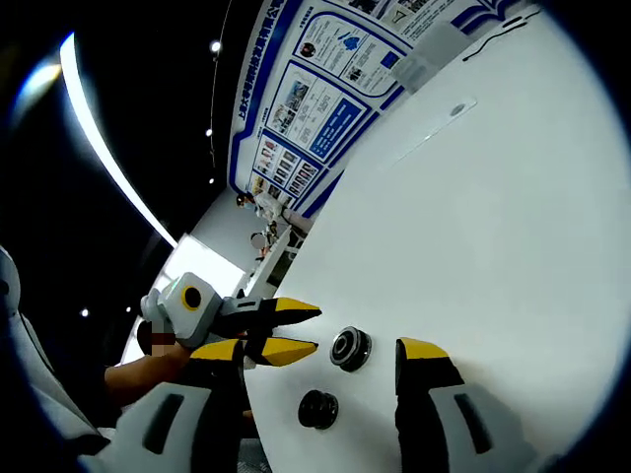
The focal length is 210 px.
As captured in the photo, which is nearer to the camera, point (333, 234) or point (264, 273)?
point (333, 234)

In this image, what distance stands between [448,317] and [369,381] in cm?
8.3

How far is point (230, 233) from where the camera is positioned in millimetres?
4120

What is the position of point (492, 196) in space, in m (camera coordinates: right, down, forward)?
(0.150, -0.041, 0.131)

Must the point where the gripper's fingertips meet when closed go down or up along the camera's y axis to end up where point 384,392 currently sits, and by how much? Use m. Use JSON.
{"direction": "down", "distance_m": 0.051}

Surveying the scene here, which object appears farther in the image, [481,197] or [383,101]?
[383,101]

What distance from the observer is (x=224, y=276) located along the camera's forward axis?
384.4 cm

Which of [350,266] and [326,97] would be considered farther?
[326,97]

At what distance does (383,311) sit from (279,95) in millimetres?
2627

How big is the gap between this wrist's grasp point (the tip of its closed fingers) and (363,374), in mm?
70

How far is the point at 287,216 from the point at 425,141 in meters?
2.064

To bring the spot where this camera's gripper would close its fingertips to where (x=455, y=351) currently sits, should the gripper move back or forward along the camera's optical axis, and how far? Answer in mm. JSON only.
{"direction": "back", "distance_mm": 27}

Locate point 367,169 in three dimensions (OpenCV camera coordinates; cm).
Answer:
(14.7, -22.8, 60.0)

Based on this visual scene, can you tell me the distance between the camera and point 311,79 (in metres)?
1.693

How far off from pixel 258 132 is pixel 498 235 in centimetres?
314.7

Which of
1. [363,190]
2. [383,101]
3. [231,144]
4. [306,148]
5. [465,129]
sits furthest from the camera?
[231,144]

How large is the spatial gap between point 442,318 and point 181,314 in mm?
235

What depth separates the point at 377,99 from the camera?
5.436ft

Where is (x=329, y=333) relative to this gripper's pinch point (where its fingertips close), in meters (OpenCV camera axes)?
(0.009, 0.053, 0.125)

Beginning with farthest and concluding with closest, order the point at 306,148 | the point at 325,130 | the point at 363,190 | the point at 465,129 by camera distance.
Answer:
1. the point at 306,148
2. the point at 325,130
3. the point at 363,190
4. the point at 465,129

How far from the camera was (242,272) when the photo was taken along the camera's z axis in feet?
13.098

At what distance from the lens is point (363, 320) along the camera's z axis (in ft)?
0.684

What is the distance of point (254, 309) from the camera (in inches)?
8.28

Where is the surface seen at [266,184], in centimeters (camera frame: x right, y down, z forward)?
(-97.6, -110.1, 365.9)

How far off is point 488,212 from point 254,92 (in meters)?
2.840

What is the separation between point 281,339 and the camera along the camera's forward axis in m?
0.174

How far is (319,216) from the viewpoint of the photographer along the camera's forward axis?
0.849 metres
